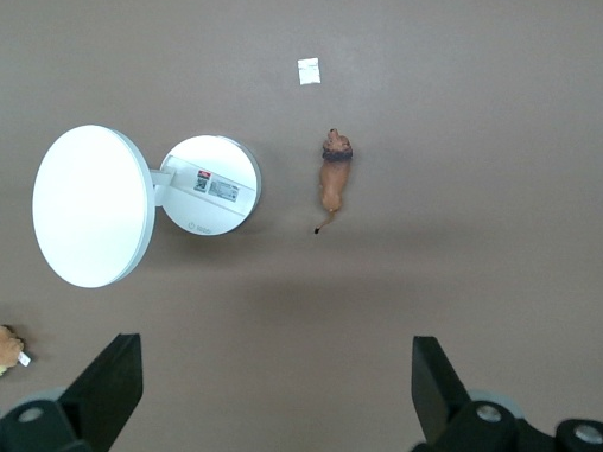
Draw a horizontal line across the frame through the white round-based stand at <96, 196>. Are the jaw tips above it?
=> No.
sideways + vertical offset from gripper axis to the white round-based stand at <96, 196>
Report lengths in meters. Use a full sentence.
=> It's 0.138 meters to the left and 0.032 meters up in the gripper's frame.
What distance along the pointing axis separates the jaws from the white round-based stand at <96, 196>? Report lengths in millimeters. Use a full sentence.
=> Depth-wise, along the approach, the white round-based stand at <96, 196> lies in front of the fingers by 160 millimeters.
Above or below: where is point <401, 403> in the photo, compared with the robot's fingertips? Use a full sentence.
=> In the photo, point <401, 403> is below the robot's fingertips.
